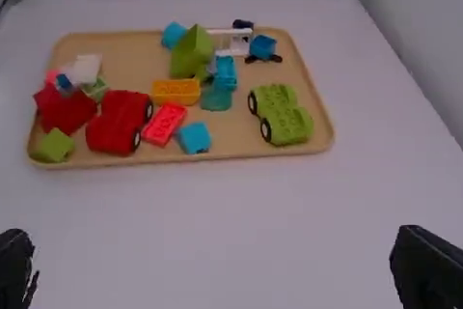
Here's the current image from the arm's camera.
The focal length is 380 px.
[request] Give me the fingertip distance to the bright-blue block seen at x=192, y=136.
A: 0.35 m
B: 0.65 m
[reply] A: 0.35 m
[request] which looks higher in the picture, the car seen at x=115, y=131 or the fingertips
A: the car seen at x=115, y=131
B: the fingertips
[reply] A: the car seen at x=115, y=131
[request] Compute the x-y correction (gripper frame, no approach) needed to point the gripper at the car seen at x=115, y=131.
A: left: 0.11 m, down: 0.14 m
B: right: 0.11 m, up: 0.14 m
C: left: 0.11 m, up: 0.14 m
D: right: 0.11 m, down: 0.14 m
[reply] A: left: 0.11 m, down: 0.14 m
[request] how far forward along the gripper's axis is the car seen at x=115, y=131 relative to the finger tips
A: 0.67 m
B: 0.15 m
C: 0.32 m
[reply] C: 0.32 m
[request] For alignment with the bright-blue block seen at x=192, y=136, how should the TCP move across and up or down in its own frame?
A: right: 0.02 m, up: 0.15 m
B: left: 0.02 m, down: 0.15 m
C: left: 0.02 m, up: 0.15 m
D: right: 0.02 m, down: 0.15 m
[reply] B: left: 0.02 m, down: 0.15 m
